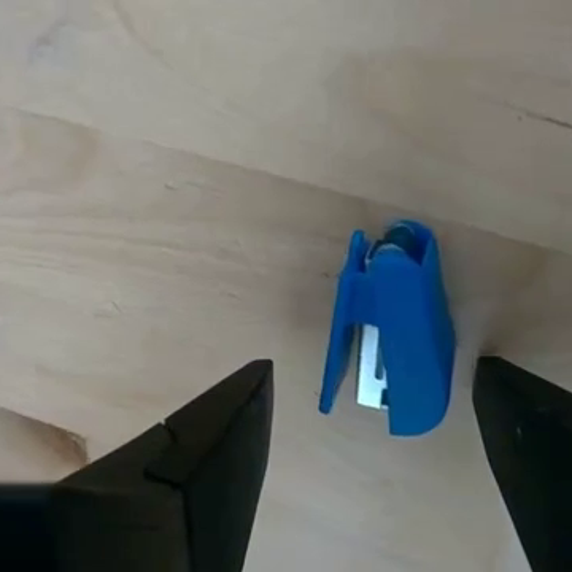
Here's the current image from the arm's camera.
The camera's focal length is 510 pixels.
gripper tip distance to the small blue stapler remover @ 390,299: 1 inch.
